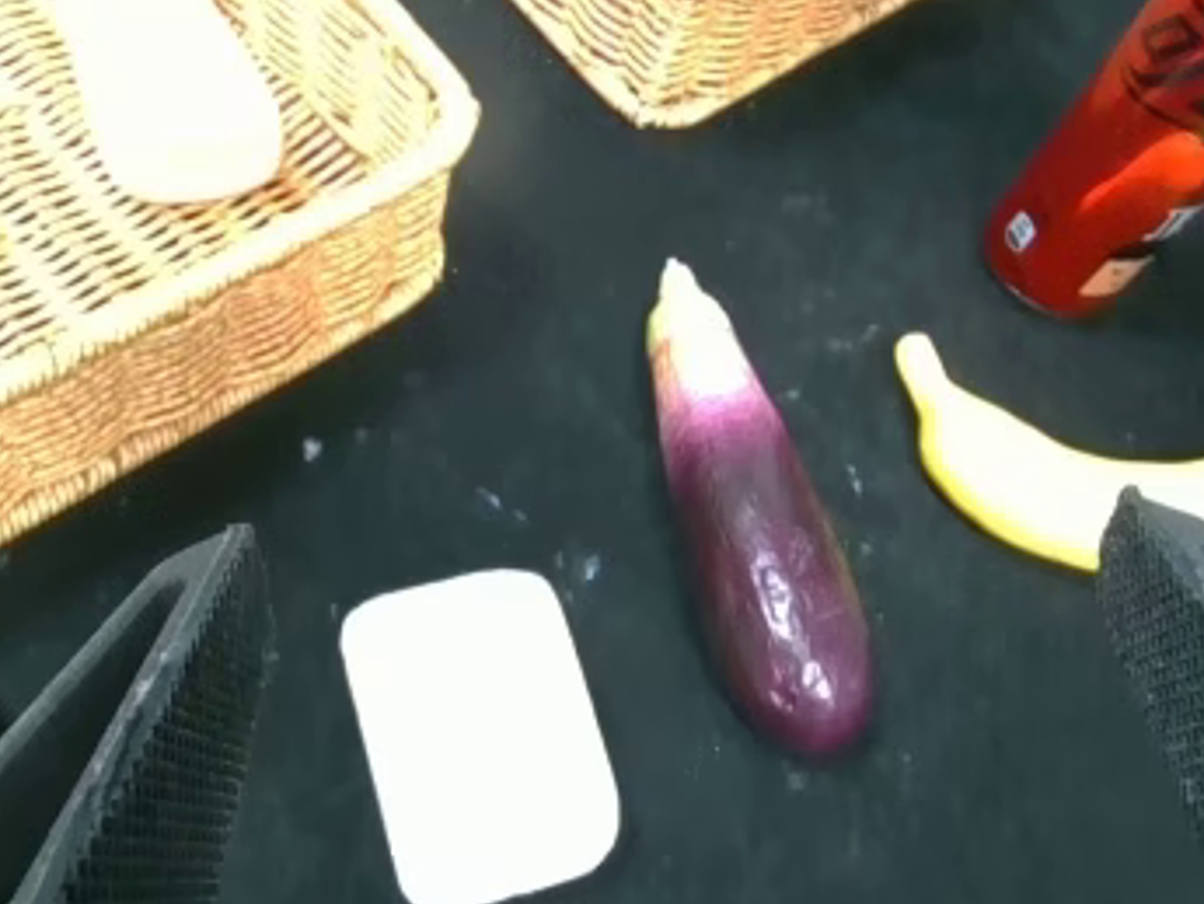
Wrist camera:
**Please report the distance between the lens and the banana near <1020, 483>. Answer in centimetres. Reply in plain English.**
Along the camera's viewing axis, the banana near <1020, 483> is 36.5 cm out.

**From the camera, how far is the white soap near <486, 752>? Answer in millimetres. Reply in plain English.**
Relative to the camera, the white soap near <486, 752> sits at a depth of 293 mm.

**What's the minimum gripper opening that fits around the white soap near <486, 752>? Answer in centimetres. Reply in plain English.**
The white soap near <486, 752> measures 5.9 cm across.

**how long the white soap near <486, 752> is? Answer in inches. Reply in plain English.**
The longest measurement of the white soap near <486, 752> is around 3.4 in.

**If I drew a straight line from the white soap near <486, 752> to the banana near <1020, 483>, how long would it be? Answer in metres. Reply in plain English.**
distance from the white soap near <486, 752> to the banana near <1020, 483> is roughly 0.197 m

